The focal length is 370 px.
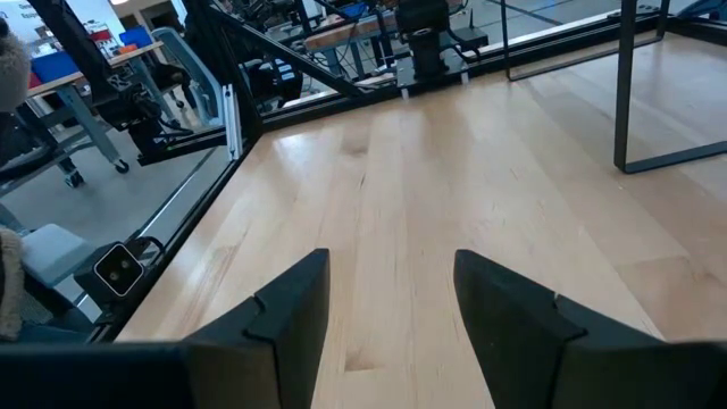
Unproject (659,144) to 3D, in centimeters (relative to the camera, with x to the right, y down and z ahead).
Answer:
(27.8, -5.4, 34.2)

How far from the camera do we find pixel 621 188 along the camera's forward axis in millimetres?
309

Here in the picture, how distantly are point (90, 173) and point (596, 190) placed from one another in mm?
4863

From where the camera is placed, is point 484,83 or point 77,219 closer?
point 484,83

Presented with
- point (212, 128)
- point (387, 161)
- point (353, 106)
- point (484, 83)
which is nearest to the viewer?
point (387, 161)

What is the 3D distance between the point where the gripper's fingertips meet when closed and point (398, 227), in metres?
0.247

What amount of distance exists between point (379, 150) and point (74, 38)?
2.009 ft

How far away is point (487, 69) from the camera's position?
641 millimetres

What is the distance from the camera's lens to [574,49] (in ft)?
2.013

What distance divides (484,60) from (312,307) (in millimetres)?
666

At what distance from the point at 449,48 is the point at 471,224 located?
0.420 m

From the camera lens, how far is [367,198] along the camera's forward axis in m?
0.415

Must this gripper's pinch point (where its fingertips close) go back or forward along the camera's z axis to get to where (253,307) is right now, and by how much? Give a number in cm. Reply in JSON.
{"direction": "back", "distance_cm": 4.1}

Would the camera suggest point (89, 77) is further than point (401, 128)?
Yes

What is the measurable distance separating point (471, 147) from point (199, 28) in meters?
0.509

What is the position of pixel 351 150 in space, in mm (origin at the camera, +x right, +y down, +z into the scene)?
(-15, -76, 537)

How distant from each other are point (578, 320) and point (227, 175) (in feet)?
1.972

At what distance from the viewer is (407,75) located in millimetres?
683

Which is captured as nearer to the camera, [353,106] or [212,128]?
[353,106]

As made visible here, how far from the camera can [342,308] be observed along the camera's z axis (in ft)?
0.945

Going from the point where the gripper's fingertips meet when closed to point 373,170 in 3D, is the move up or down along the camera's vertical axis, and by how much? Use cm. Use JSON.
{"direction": "up", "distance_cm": 5.9}

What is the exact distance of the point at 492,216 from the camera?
1.074ft

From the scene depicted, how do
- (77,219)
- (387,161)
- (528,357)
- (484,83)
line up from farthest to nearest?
(77,219)
(484,83)
(387,161)
(528,357)

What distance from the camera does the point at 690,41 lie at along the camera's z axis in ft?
1.656

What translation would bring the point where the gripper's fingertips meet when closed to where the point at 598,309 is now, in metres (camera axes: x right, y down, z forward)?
(0.135, 0.047, 0.117)

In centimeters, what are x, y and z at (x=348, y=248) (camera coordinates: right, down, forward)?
(-1.3, 4.3, 35.0)

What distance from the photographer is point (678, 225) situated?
260mm
